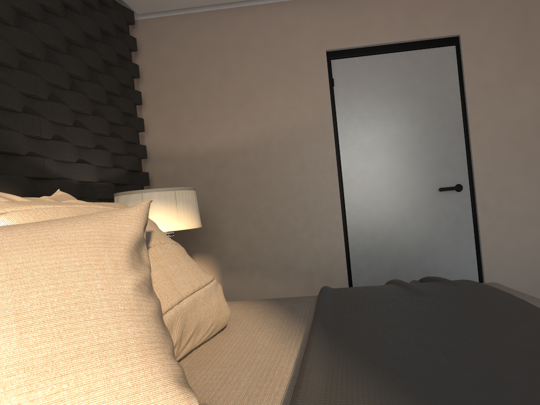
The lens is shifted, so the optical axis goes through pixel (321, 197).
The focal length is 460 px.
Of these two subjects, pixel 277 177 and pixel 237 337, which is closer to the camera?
pixel 237 337

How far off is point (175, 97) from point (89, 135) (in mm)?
1016

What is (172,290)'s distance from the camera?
102cm

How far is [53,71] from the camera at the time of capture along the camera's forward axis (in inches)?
93.7

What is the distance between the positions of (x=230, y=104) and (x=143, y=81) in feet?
2.33

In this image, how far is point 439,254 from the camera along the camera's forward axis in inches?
137

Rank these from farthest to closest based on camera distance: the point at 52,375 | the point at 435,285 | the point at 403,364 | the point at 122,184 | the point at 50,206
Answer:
the point at 122,184 → the point at 435,285 → the point at 50,206 → the point at 403,364 → the point at 52,375

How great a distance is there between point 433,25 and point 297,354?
9.95ft

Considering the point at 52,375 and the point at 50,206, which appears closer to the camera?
the point at 52,375

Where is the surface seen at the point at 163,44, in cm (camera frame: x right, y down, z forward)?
(-121, -118, 358)

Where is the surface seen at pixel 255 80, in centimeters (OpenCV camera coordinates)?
(-50, -89, 353)

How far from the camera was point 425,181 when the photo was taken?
3493 mm

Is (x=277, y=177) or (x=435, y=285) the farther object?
(x=277, y=177)

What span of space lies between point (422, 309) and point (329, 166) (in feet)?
7.53

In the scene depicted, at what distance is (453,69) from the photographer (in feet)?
11.4

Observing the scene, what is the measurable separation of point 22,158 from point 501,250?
3.03 m

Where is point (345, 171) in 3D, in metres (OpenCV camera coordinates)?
(0.19, -0.20, 3.54)

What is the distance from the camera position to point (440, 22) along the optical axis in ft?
11.3

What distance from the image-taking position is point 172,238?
3.57 metres

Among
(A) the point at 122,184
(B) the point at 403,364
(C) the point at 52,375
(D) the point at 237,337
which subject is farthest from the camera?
(A) the point at 122,184

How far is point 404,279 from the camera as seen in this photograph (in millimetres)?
3501

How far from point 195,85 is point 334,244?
1616 millimetres

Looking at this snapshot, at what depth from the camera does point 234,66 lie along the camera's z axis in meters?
3.54
